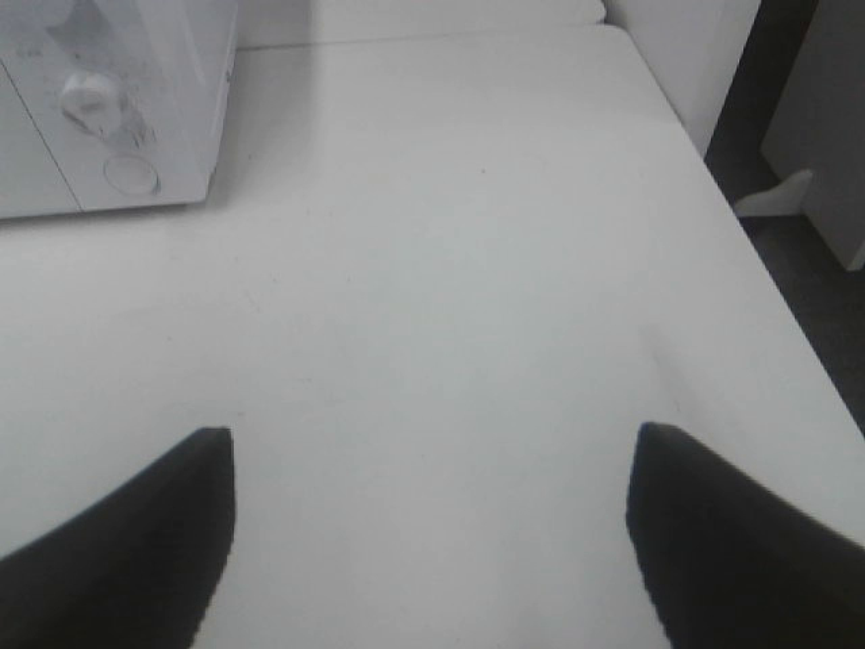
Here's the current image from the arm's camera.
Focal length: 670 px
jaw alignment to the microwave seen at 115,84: 19.4 centimetres left / 4.4 centimetres up
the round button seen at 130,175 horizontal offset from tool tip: 20.8 centimetres left
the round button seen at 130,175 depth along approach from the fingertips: 38.8 centimetres
